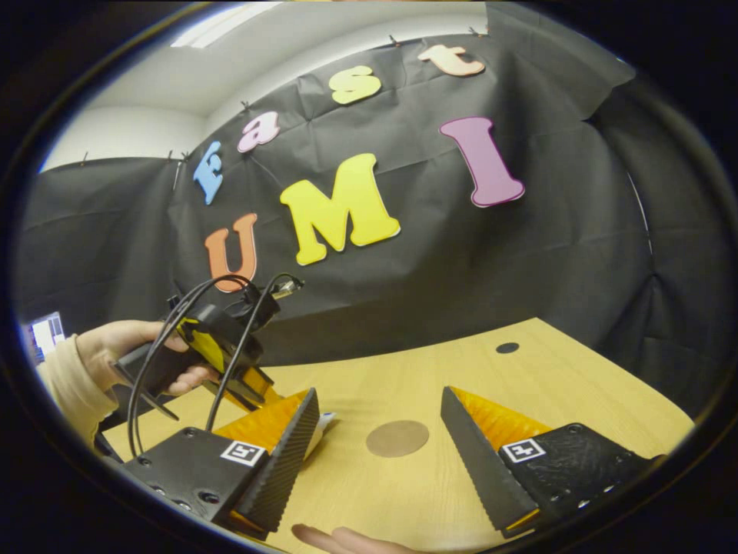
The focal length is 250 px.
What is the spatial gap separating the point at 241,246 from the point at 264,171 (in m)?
0.337

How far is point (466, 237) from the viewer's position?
56.8cm

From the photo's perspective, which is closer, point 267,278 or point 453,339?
point 453,339

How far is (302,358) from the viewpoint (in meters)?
0.763

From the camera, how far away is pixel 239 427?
3.35 inches

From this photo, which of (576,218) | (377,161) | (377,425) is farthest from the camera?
(377,161)

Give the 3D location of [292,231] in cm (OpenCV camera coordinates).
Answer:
(-25.2, -17.0, 76.9)

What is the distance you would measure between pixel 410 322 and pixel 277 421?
58.5cm

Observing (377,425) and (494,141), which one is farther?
(494,141)

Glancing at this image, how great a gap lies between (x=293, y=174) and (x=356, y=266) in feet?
1.450

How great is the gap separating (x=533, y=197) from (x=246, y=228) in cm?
94.1

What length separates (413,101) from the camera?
0.596 metres

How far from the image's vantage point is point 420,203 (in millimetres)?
606

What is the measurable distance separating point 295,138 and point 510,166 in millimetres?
739

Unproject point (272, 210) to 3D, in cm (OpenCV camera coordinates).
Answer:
(-34.3, -26.7, 79.5)

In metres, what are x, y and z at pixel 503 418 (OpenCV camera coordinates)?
(0.065, 0.078, 0.088)

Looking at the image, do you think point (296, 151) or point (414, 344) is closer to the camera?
point (414, 344)

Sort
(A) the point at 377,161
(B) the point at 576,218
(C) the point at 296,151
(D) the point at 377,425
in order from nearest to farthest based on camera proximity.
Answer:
(D) the point at 377,425, (B) the point at 576,218, (A) the point at 377,161, (C) the point at 296,151

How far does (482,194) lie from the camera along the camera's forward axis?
52.6 cm

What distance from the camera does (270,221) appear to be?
79.9 cm

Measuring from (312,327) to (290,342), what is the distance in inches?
4.41

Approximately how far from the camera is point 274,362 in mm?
799

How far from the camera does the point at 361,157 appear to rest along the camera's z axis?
66.6cm
